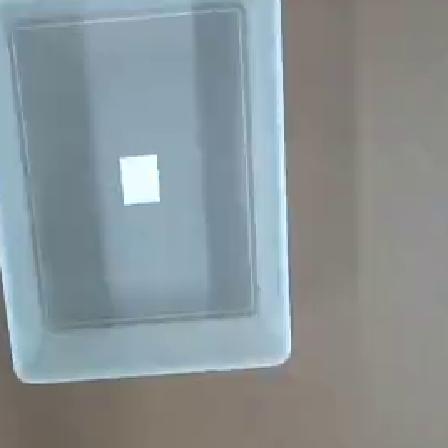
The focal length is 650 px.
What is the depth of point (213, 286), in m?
0.638
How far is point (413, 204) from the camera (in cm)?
61.3
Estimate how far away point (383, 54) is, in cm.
57.9
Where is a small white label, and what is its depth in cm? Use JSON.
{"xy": [139, 169], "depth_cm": 61.0}
